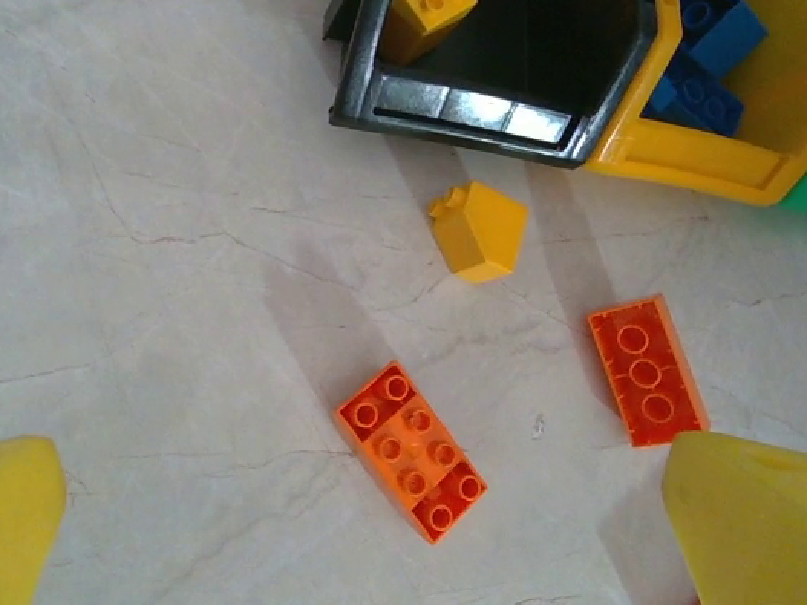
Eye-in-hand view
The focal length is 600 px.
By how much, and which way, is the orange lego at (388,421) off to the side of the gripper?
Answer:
Best guess: 1.1 cm to the right.
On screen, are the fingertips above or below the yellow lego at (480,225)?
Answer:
The fingertips appear below the yellow lego at (480,225) in the image.
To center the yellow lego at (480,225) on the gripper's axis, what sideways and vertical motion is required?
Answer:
Go 5.0 cm to the right and 3.1 cm down.
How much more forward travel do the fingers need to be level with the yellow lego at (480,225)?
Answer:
Looks like 15.7 cm.
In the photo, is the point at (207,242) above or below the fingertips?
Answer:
In the photo, the point at (207,242) is above the fingertips.
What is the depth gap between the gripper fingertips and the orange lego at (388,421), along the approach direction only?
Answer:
The orange lego at (388,421) is 10.8 cm ahead.
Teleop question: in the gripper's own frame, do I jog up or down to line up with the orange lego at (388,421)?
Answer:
Shift down.
